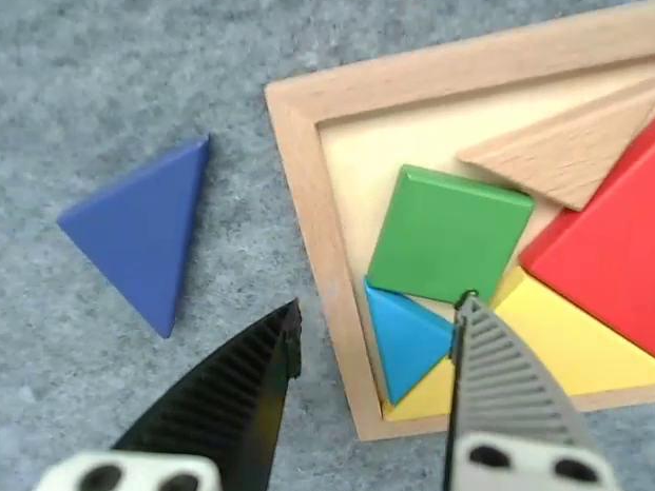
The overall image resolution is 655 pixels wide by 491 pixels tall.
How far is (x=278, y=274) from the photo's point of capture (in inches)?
5.70

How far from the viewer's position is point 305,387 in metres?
0.167

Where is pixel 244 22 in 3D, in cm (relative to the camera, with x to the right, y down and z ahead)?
(-1.9, -5.2, 11.1)

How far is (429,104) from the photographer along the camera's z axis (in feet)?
0.382

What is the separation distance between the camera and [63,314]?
0.153 metres

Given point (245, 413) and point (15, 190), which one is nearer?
point (245, 413)

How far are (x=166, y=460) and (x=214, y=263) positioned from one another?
0.250 ft

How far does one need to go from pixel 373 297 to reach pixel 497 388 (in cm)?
5.2

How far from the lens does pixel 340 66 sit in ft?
0.378

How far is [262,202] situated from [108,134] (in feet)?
0.142

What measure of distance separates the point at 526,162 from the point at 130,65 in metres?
0.099

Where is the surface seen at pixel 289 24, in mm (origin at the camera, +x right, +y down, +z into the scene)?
(-9, -52, 112)

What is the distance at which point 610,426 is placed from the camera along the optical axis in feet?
0.569

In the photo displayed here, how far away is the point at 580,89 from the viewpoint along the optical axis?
0.114m

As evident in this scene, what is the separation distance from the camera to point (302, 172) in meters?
0.120

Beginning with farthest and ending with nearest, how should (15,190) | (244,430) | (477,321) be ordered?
(15,190) > (477,321) > (244,430)

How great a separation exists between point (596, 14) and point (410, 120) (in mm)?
45

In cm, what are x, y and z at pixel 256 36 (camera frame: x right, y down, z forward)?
(-1.7, -4.9, 11.3)

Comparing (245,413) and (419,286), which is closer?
(245,413)

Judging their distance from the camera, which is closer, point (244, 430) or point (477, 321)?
point (244, 430)

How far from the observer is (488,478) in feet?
0.226

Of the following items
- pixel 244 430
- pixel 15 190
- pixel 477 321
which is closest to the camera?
pixel 244 430

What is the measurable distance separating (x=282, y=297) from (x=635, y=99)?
106mm
